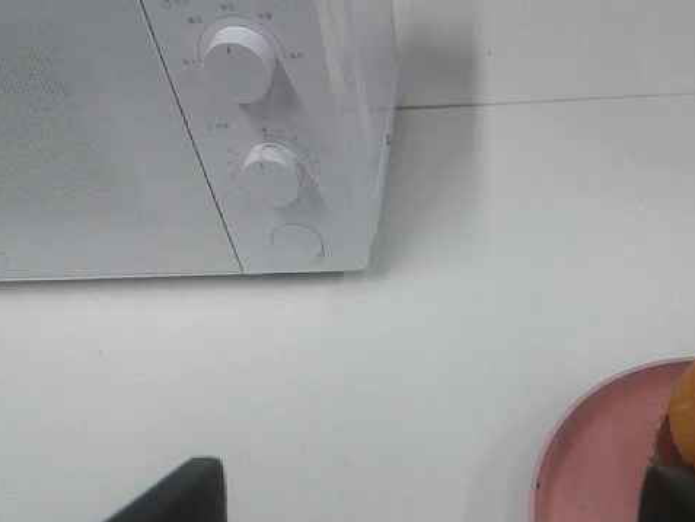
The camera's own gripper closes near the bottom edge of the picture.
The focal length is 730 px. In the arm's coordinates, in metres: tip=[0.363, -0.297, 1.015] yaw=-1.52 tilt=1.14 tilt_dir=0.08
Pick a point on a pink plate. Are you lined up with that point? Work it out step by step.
Pink plate: pixel (583, 511)
Where the gripper would land if it went straight down: below the picture
Error right in the picture ≈ 0.067 m
Error up in the picture ≈ 0.137 m
Picture right, in the arm's axes = (cos(yaw), sin(yaw)) = (cos(-1.52), sin(-1.52)) = (0.051, -0.999)
Picture up, in the arm's axes = (-sin(yaw), cos(yaw)) = (0.999, 0.051)
Move = error right × picture right + error up × picture up = 0.067 × (0.051, -0.999) + 0.137 × (0.999, 0.051) = (0.140, -0.060) m
New position = tip + move = (0.363, -0.297) + (0.140, -0.060) = (0.503, -0.357) m
Distance to move = √(0.140² + (-0.060)²) = 0.152 m
Lined up (within 0.02 m)? 0.152 ≥ 0.02, so no
